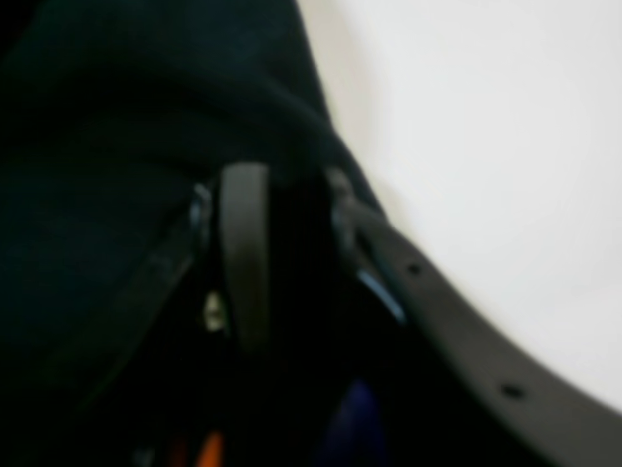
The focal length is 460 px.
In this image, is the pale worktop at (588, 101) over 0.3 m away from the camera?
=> No.
